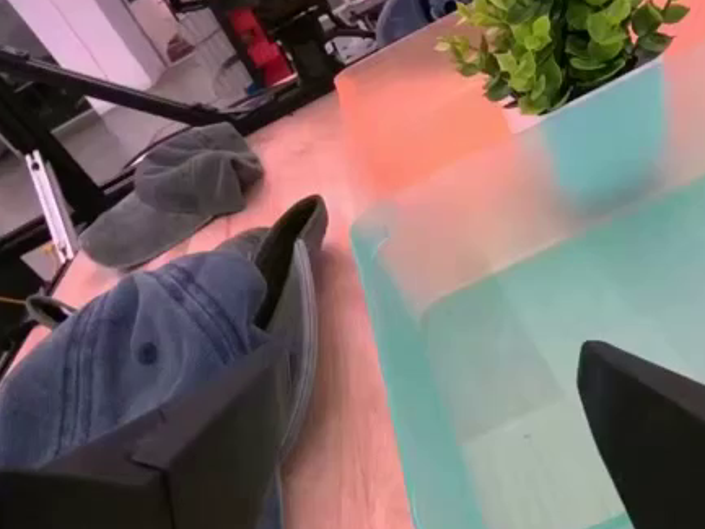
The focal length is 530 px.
Input: Looking at this photo, what's the depth of pixel (575,153)?
Output: 26.3cm, roughly.
Input: Going by depth from the camera, is pixel (632,158) the nearer one relative to pixel (157,391)? Yes or no?
Output: No
Input: Need to know if pixel (525,397) is further from the camera than pixel (305,367). Yes or no?
Output: No
